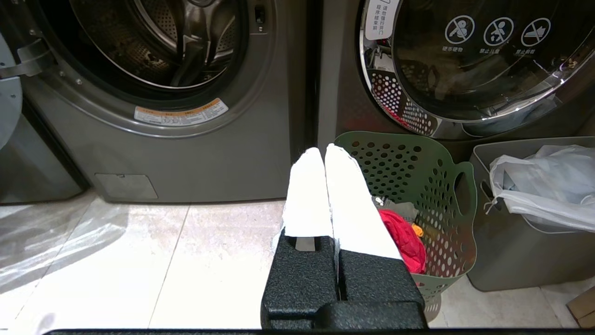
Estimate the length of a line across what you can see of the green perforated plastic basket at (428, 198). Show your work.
True size: about 36.9 cm
Opposite edges: (391, 133), (469, 271)
Apparent size = sqrt((469 - 391)^2 + (271 - 133)^2) = 159 px
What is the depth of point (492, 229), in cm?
70.3
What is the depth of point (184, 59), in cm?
115.7
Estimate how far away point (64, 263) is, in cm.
86.1
